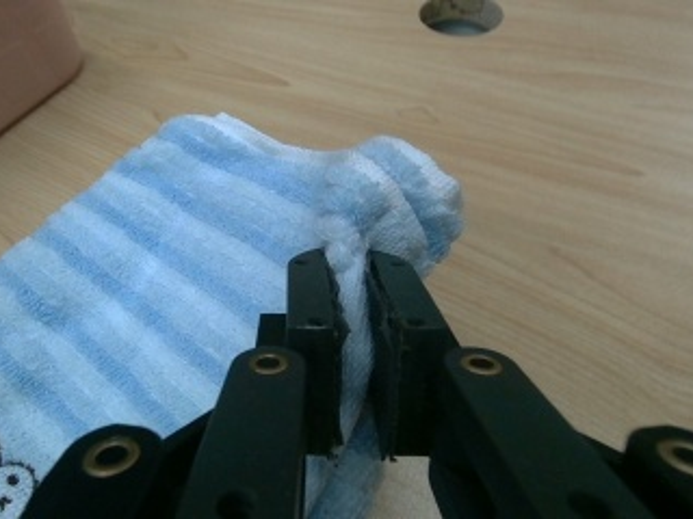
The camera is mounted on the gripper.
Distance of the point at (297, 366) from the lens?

6.7cm

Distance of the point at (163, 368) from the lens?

11.3cm

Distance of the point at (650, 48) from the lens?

26.7cm

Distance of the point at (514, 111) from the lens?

24.0cm

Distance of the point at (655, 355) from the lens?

16.8cm

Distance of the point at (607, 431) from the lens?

15.4cm

